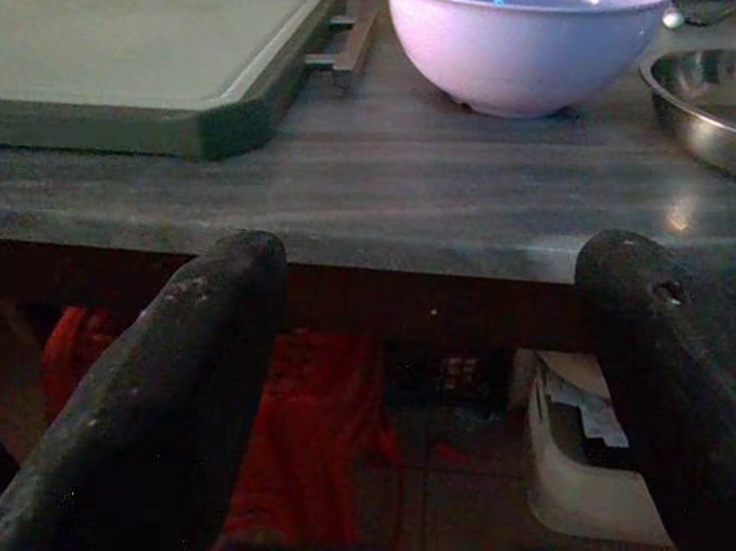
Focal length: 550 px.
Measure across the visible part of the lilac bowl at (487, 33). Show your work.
Actual size ≈ 13.0 cm
Edge pixels: (396, 30), (649, 41)
Size in the image = √((649 − 396)² + (41 − 30)²) = 253 px
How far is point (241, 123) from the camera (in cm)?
24.7
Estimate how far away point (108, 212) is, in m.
0.215
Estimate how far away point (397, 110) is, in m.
0.294
